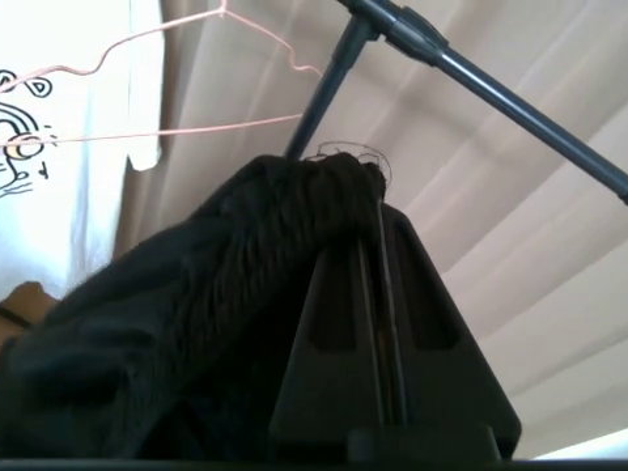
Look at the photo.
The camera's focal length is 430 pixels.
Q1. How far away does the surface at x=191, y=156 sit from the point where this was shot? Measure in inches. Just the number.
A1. 34.3

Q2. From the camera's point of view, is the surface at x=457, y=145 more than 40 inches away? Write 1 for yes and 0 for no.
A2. 0

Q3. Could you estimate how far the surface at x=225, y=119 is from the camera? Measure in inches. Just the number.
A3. 32.4

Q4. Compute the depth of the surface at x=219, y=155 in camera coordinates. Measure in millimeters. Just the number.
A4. 903

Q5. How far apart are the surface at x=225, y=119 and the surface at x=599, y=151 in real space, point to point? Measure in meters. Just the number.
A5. 0.637

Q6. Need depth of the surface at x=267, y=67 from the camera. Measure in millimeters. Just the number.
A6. 747

